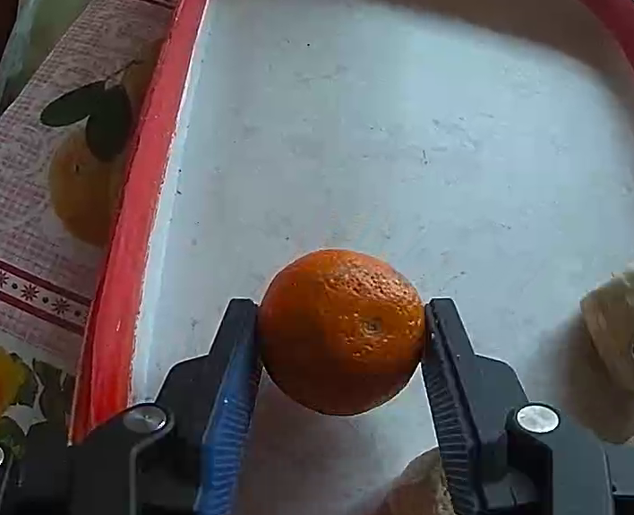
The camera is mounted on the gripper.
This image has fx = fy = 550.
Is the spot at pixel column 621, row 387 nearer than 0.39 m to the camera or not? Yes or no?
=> yes
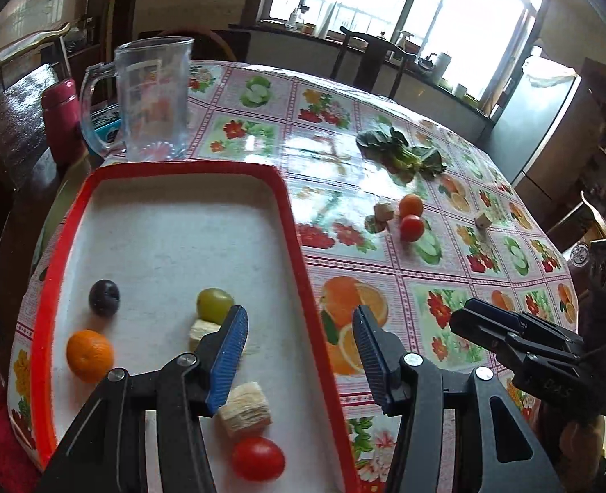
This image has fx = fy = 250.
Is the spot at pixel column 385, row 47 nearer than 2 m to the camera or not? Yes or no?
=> yes
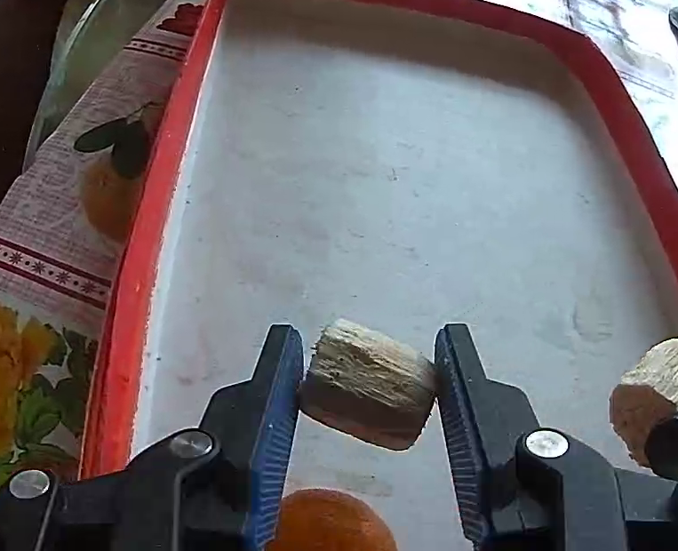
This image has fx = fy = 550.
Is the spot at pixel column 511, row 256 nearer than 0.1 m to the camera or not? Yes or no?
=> no
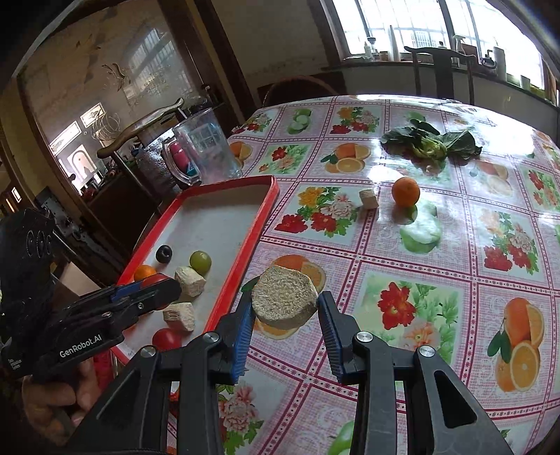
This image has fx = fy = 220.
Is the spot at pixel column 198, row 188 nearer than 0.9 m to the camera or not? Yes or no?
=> yes
